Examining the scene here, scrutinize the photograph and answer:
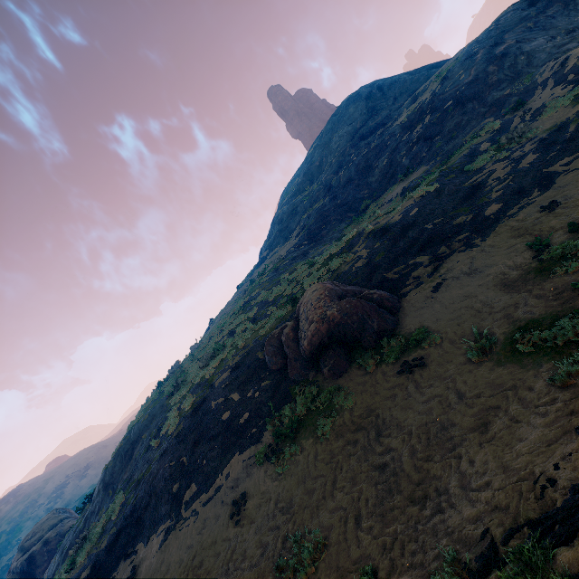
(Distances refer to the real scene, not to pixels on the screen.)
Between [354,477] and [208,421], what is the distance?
27.4 ft

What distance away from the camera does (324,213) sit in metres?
28.9

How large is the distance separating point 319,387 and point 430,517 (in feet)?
20.2

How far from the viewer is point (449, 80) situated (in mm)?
23078

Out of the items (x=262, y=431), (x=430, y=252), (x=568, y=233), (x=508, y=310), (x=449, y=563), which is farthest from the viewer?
(x=430, y=252)

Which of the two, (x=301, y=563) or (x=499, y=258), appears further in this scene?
(x=499, y=258)

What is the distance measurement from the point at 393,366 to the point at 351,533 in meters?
4.28

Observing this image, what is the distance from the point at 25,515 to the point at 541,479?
98759 mm

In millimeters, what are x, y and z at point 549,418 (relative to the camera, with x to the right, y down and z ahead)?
(3090, 1532, 3439)

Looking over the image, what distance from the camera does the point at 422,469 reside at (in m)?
4.55

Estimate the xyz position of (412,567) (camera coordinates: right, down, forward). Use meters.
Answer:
(1.35, 3.06, 3.18)

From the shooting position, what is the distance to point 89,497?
19141 millimetres

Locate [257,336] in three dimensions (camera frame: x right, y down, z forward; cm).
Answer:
(-169, 249, 1520)

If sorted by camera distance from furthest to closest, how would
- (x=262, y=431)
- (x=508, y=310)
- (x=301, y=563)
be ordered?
(x=262, y=431) → (x=508, y=310) → (x=301, y=563)

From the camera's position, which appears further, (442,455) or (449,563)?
(442,455)

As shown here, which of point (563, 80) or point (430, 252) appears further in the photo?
point (563, 80)

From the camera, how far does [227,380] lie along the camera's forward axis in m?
13.7

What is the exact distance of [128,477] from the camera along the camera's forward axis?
15.6 meters

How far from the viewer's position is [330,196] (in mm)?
30172

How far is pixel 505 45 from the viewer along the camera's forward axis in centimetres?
2028

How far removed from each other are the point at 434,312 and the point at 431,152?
16.4 metres

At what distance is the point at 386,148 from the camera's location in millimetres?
26500

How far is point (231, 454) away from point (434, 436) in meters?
7.87
